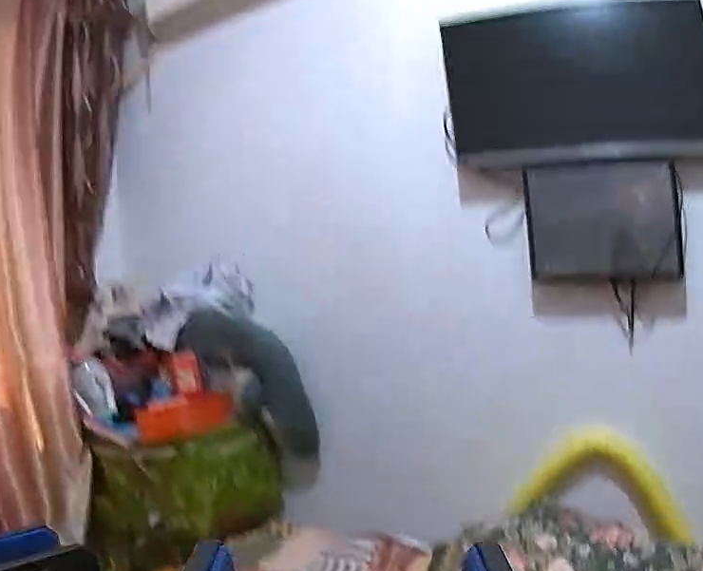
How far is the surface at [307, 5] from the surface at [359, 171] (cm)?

The distance is about 62.6 cm.

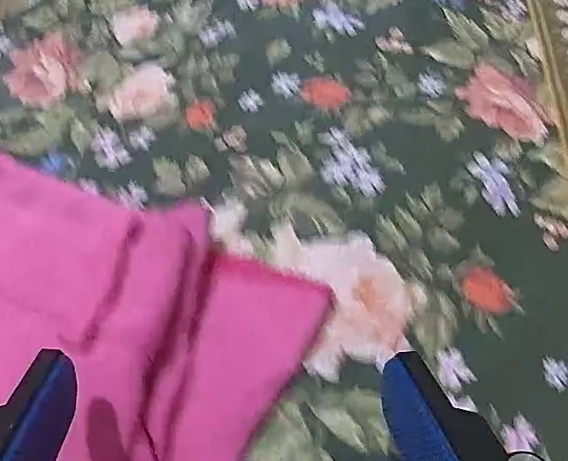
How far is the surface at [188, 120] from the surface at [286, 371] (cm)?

The distance is about 14.7 cm.

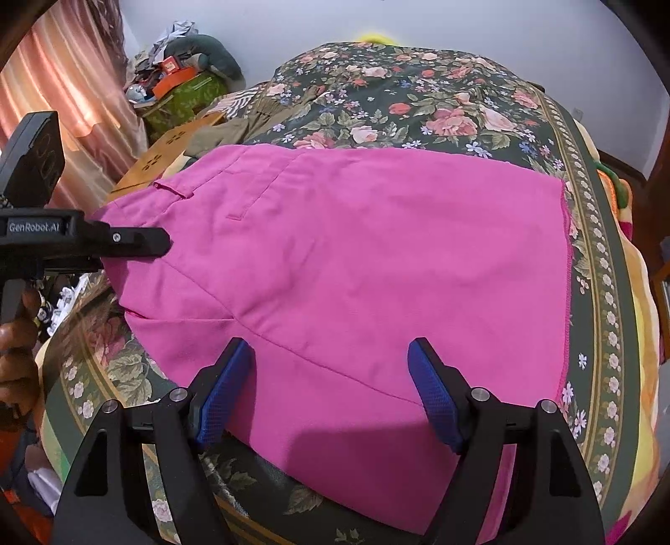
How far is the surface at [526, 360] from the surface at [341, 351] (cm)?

The distance is about 9.8 cm.

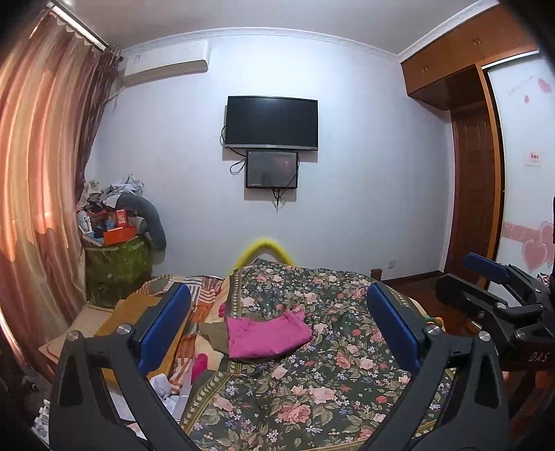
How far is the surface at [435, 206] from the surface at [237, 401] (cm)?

The distance is about 243.9 cm.

